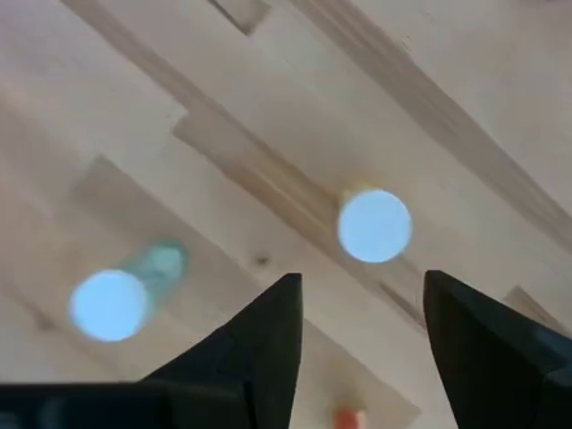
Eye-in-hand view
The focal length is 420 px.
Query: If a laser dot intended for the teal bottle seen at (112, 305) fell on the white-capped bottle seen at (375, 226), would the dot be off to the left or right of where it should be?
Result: right
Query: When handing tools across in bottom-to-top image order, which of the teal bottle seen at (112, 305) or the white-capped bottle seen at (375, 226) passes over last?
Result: the white-capped bottle
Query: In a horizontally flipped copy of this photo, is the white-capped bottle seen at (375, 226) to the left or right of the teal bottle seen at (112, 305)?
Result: left
